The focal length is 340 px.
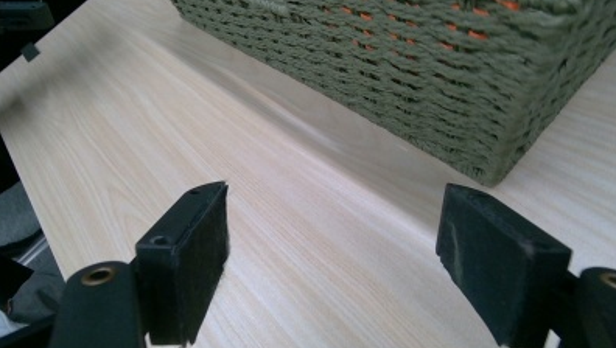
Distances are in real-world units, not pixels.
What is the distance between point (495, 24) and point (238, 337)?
0.206 metres

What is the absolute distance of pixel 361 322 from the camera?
0.188 meters

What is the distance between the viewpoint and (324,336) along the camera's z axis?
0.625 feet

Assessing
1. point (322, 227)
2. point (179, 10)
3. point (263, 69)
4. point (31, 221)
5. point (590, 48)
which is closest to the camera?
point (590, 48)

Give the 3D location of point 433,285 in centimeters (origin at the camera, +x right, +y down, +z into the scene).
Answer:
(6.9, 6.1, 18.6)

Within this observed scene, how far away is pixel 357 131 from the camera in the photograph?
0.248 metres

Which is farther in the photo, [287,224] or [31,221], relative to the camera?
[31,221]

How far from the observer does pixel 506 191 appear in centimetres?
19.8

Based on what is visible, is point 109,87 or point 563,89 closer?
point 563,89

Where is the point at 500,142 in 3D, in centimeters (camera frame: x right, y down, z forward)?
(9.3, -1.5, 16.6)

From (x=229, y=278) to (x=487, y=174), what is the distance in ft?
0.566

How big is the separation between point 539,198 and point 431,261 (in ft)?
0.229

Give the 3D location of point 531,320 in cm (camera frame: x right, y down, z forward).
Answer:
(4.7, 3.1, 7.1)

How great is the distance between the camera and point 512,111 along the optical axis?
0.479ft

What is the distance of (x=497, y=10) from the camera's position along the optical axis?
0.118 meters

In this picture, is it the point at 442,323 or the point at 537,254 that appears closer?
the point at 537,254

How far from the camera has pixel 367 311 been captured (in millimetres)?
190

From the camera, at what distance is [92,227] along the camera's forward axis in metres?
0.284

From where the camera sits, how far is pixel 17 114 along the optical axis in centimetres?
41.2

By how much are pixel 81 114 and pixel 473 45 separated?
0.395 m

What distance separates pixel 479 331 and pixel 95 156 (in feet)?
1.151

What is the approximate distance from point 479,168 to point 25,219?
1.704m

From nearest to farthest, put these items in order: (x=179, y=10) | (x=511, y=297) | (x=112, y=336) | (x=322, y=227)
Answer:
1. (x=112, y=336)
2. (x=511, y=297)
3. (x=322, y=227)
4. (x=179, y=10)
